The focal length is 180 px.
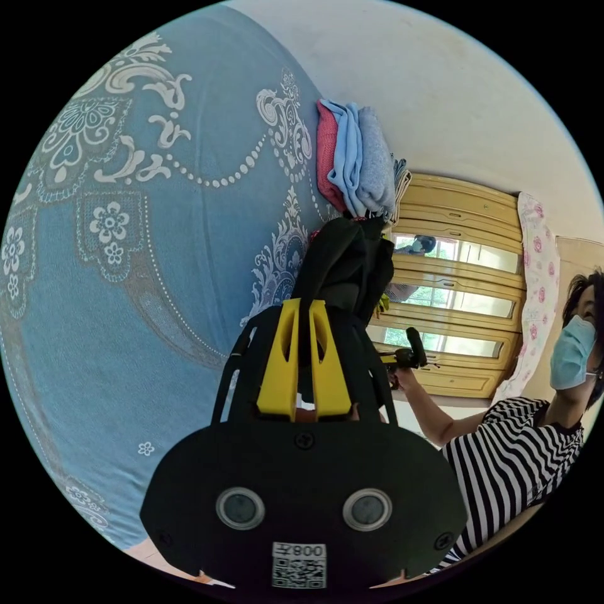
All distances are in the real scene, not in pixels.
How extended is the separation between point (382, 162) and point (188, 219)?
590 millimetres

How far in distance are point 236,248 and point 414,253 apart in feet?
5.514

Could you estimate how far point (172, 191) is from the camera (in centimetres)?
14.9

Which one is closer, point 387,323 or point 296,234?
point 296,234

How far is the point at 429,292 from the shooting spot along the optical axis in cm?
147.1

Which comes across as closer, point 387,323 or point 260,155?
point 260,155

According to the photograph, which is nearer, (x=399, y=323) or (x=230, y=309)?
(x=230, y=309)

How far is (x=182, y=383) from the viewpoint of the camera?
20.3 cm

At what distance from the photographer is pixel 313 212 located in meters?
0.521

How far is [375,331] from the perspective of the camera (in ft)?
6.001

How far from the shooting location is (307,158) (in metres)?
0.427

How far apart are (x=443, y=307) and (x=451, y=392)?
1.050 meters

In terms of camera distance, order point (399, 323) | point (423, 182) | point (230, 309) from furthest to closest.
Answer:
point (399, 323), point (423, 182), point (230, 309)

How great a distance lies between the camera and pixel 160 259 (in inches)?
6.28

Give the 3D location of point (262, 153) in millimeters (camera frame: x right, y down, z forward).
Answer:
(-86, -306, 263)

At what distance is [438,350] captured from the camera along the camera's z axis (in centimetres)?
155.2

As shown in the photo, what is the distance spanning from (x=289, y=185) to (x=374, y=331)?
174.8 cm

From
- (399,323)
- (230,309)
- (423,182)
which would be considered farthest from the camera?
(399,323)

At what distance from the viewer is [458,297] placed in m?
1.332

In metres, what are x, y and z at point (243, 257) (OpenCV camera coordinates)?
(-0.109, -0.089, 0.289)

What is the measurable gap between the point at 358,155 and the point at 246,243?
0.490 m

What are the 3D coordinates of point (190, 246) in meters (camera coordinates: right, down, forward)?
(-0.150, -0.080, 0.194)

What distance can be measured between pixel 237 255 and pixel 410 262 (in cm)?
166.9
